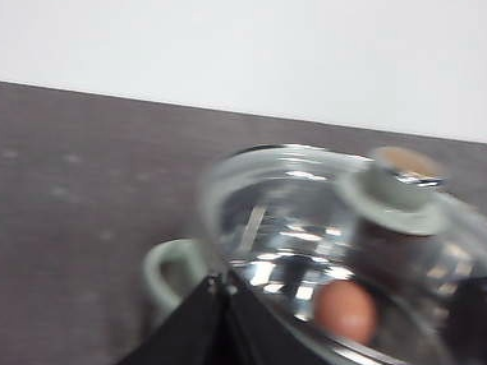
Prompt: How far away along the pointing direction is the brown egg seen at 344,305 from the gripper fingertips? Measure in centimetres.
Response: 21.8

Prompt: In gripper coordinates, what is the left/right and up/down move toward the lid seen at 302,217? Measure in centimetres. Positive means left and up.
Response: [-6.4, -12.2]

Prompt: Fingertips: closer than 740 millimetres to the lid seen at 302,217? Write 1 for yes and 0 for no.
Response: 1

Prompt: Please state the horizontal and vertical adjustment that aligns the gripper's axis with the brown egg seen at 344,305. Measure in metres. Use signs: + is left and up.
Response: [-0.082, -0.147]

